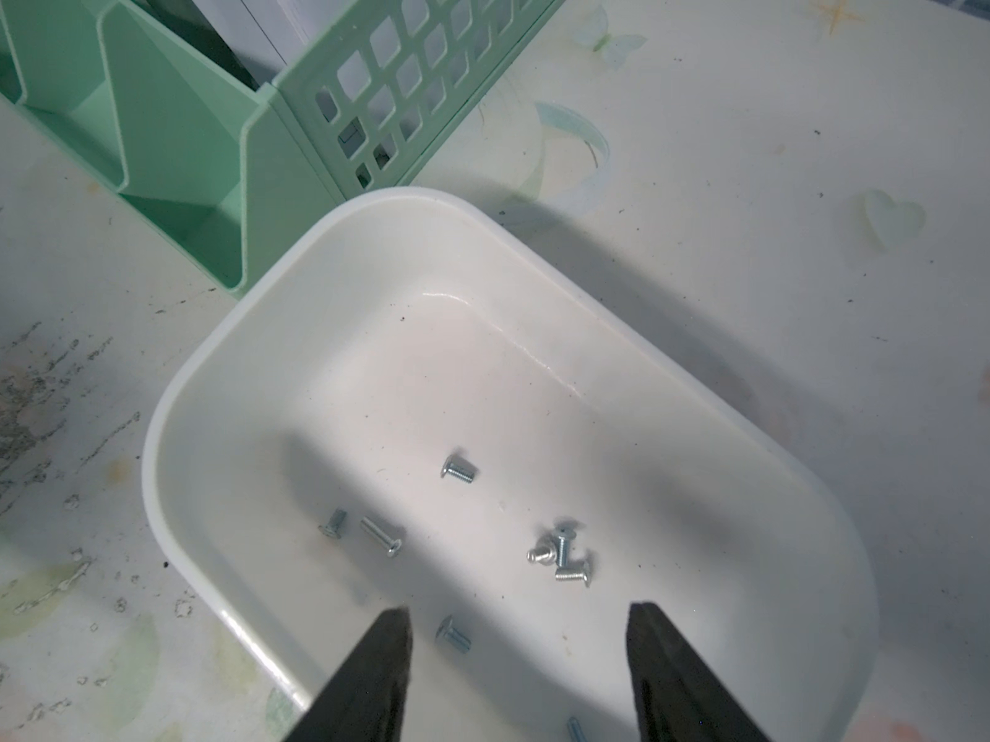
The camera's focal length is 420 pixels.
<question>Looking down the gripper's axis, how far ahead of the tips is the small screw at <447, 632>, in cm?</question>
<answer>6.6 cm</answer>
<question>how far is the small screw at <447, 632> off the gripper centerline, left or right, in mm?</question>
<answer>Left 29 mm</answer>
